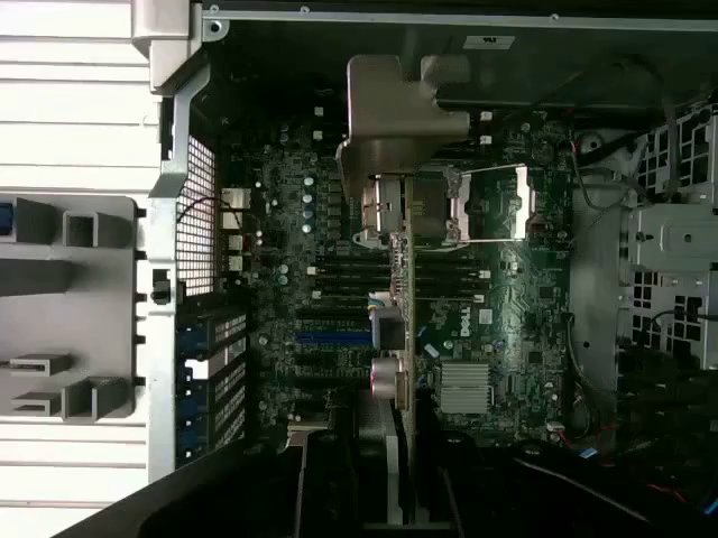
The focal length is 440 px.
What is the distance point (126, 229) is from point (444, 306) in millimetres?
298

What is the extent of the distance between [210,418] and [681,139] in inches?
16.12

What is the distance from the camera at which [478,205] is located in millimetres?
388

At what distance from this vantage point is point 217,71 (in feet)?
0.878

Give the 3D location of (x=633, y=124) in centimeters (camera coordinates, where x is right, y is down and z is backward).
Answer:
(25.3, -13.8, -40.2)

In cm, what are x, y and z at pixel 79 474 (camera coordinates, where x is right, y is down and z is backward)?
(-26.4, 19.0, -41.4)

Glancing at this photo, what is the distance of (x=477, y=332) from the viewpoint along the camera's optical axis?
39.0 centimetres

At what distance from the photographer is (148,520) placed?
0.243ft

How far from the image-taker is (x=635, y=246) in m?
0.315

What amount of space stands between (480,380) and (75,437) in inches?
14.99

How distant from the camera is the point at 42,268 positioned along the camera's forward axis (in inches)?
14.74

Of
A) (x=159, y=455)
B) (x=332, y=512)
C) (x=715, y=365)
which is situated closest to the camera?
(x=332, y=512)

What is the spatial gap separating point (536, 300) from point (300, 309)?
0.209 m

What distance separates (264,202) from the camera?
389mm

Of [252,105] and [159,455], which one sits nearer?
[159,455]

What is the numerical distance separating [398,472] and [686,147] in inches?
14.52

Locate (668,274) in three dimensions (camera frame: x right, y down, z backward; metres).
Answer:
(0.253, 0.000, -0.356)

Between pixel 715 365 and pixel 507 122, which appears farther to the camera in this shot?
pixel 507 122

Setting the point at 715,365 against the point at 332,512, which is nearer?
the point at 332,512

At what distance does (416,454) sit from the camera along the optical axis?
115mm

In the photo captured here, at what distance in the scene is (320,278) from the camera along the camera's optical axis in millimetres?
383

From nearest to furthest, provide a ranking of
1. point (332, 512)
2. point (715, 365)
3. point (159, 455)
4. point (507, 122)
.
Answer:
point (332, 512)
point (159, 455)
point (715, 365)
point (507, 122)

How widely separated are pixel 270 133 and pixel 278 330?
0.568 feet
